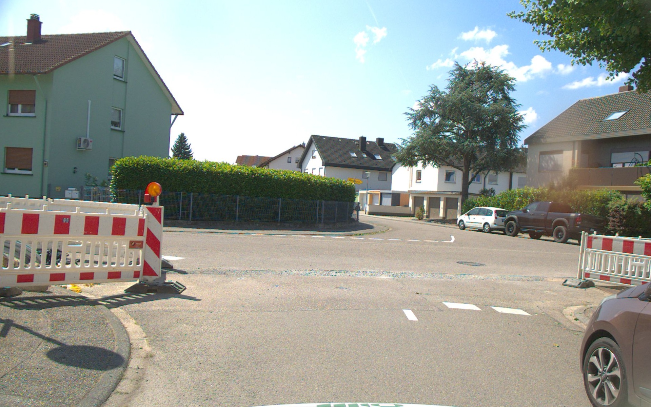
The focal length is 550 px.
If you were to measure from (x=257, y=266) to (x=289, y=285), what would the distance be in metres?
2.30

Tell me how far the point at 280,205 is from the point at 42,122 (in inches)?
495

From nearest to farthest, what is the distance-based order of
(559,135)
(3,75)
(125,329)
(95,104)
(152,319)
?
1. (125,329)
2. (152,319)
3. (3,75)
4. (95,104)
5. (559,135)

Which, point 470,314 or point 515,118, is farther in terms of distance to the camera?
point 515,118

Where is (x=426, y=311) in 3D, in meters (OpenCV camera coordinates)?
(1.32, 1.47, 7.61)

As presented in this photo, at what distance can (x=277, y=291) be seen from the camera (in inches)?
335

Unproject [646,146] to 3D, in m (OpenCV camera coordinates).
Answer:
(20.86, -3.42, 36.21)

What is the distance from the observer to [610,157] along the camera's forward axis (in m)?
38.7

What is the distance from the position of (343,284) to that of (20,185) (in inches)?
926

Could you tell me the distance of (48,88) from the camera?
26.7 metres

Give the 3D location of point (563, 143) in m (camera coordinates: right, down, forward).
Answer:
(17.49, -4.07, 41.10)

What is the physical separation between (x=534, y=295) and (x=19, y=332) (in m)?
8.19

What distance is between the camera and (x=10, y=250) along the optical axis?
339 inches

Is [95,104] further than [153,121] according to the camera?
No

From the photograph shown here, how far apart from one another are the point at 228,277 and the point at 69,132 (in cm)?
2183

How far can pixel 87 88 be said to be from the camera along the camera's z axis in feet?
94.6

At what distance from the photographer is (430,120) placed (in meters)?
44.9

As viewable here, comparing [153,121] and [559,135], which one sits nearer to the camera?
[153,121]

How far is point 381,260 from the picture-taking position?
13249 mm

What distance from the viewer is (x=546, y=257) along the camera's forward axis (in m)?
16.1

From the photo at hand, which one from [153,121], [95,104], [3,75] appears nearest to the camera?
[3,75]

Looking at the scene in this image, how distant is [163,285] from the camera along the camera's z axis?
8170mm

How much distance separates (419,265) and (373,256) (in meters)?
1.36
